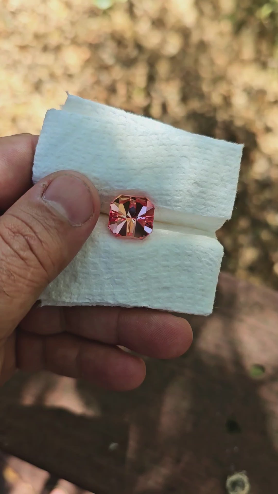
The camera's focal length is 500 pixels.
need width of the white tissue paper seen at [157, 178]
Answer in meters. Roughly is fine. 0.07
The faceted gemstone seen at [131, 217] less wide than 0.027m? yes
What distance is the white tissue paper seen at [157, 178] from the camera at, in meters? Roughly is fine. 0.15
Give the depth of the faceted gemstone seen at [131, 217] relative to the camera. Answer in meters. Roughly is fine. 0.15
